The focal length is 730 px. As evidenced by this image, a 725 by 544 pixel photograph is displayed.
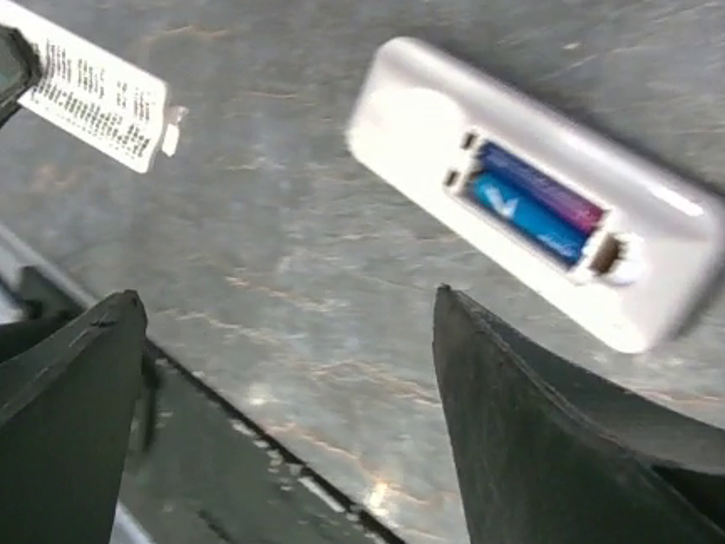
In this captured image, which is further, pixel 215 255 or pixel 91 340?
pixel 215 255

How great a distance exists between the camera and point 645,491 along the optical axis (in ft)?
0.213

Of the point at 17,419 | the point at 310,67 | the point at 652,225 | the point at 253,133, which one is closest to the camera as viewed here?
the point at 17,419

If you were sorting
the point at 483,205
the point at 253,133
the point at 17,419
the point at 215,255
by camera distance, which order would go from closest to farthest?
the point at 17,419 → the point at 483,205 → the point at 253,133 → the point at 215,255

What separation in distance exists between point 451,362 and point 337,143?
7.07 inches

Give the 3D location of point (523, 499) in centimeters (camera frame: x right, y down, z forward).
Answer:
(2.0, 2.9, 9.7)

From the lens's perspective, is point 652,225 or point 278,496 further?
point 278,496

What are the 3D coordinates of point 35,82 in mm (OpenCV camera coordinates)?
(-81, -47, 169)

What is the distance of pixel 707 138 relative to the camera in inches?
8.07

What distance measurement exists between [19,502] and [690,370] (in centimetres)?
18.8

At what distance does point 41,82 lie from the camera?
16.9 centimetres

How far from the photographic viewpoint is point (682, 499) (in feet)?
0.193

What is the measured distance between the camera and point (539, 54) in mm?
235

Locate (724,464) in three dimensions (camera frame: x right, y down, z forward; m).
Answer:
(0.031, 0.016, 0.066)

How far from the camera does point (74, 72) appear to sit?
0.541 feet

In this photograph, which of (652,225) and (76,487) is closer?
(76,487)

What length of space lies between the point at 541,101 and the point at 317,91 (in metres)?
0.106

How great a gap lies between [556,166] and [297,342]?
0.522 feet

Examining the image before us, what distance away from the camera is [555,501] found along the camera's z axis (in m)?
0.086

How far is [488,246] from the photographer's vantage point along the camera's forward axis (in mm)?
235

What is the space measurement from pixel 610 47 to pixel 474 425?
14.6cm

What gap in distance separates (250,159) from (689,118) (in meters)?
0.197

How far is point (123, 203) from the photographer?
431 mm
